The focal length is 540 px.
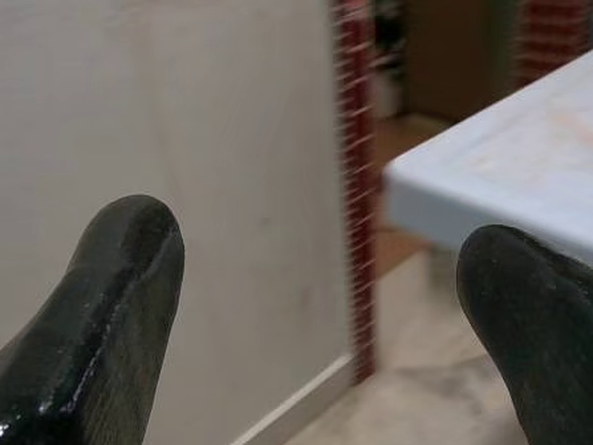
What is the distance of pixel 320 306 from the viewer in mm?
880

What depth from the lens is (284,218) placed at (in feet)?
2.595

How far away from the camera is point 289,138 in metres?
0.771

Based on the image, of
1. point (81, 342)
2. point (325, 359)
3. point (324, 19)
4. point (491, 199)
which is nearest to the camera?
point (81, 342)

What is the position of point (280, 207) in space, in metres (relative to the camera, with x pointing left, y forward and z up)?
(0.023, 0.783, 0.021)

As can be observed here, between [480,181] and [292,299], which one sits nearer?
[480,181]

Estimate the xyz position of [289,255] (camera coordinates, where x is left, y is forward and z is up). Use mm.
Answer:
(10, 811, -50)

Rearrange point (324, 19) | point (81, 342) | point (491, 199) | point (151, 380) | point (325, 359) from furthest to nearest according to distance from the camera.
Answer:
1. point (325, 359)
2. point (324, 19)
3. point (491, 199)
4. point (151, 380)
5. point (81, 342)

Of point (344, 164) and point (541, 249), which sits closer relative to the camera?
point (541, 249)

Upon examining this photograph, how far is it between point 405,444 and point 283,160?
56.0cm

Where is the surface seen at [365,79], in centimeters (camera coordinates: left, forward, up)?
(-10.5, 81.9, 21.8)

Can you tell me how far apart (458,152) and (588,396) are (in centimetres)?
36.1

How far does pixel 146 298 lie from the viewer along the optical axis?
78mm

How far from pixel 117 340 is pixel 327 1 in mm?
772

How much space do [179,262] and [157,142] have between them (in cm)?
57.2

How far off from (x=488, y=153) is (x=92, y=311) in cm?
38.1

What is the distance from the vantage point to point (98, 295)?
6.8 centimetres

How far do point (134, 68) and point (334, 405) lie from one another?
723mm

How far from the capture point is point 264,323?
2.677ft

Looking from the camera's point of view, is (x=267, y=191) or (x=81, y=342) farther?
(x=267, y=191)

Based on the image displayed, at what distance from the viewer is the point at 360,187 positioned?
86.7 cm

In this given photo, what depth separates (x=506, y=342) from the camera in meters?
0.090

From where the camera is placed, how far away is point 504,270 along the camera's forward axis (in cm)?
9.2
